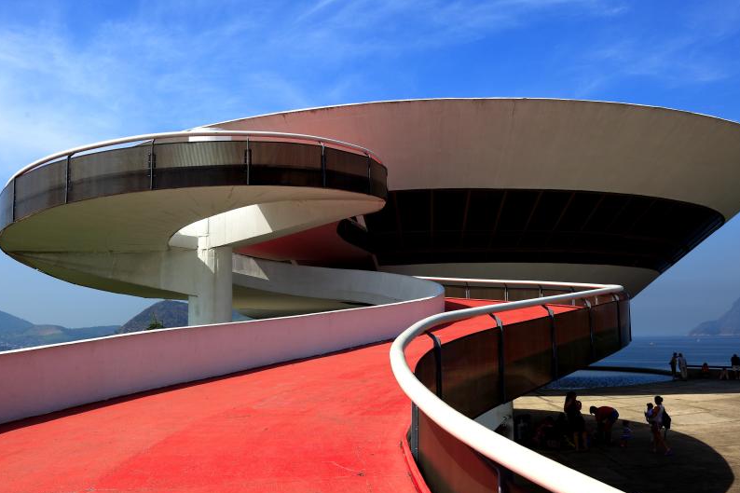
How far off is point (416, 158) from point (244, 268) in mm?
9132

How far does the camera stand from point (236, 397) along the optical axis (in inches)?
338

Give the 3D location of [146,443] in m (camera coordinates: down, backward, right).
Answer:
(1.91, -6.39, -2.17)

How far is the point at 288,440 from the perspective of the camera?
6130 millimetres

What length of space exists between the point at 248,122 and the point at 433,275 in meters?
11.6

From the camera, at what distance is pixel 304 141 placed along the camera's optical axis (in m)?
18.2

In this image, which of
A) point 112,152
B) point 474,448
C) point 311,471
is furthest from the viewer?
point 112,152

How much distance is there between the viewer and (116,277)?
24.7 m

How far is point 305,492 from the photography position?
4586 millimetres

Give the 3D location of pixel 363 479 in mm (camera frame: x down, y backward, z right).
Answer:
(1722, -4822, -44)

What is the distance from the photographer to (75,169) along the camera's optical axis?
17138mm

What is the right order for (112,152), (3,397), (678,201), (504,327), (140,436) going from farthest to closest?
(678,201) > (112,152) > (504,327) > (3,397) > (140,436)

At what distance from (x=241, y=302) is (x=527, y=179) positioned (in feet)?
58.8

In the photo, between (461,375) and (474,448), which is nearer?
(474,448)

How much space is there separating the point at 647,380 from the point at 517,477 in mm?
38688

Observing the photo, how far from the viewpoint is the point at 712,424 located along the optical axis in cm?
2101

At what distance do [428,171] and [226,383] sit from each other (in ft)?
63.2

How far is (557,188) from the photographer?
2862cm

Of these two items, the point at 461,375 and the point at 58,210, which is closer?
the point at 461,375

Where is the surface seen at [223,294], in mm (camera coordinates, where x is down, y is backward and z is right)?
(1633, -22106, -4939)

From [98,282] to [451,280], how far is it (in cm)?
1530

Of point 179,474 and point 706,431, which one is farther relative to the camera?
point 706,431

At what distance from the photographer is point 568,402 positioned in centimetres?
1664
